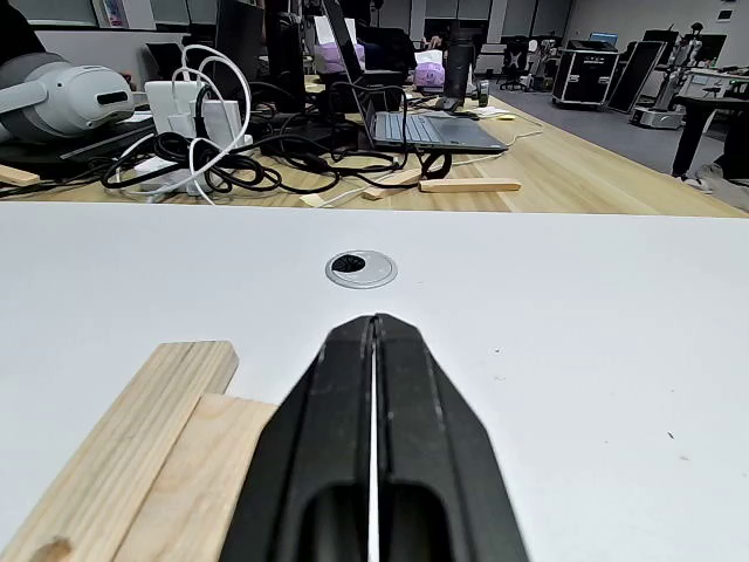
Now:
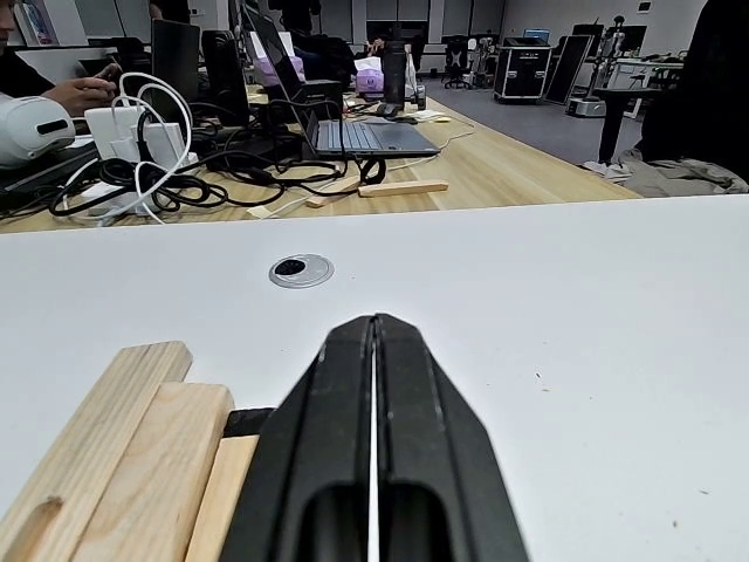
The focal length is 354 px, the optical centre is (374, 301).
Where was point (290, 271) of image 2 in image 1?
[349, 267]
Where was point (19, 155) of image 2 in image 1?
[77, 123]
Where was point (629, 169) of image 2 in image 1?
[708, 185]
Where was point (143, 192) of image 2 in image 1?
[196, 170]
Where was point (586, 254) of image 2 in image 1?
[702, 279]
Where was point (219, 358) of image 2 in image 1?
[268, 365]
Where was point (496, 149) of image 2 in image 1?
[570, 151]
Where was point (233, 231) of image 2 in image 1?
[288, 219]
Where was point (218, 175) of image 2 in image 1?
[271, 159]
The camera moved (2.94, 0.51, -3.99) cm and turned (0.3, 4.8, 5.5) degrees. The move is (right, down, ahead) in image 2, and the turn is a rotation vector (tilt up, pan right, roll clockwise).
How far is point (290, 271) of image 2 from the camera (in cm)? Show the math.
Same point in image 1: (349, 267)
Lens distortion: small
Without the rotation = (349, 267) rotated by (-0.3, -4.8, -5.5) degrees = (316, 273)
Shift in x = 316 - 290 = 26 px
Pixels from centre = 316 - 374 = -58 px
Depth = (focal length × move right - pixels from centre × move ahead) / shift = (354 × 2.94 - (-58) × (-3.99)) / 26 = (1040.76 - 231.42) / 26 = 809.34 / 26 = 31.1 cm
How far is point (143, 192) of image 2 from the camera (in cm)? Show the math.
Same point in image 1: (196, 170)
Lens distortion: small
Without the rotation = (196, 170) rotated by (-0.3, -4.8, -5.5) degrees = (145, 186)
Shift in y = 186 - 192 = -6 px, too small to triangulate
Estimated depth ≈ 43.0 cm
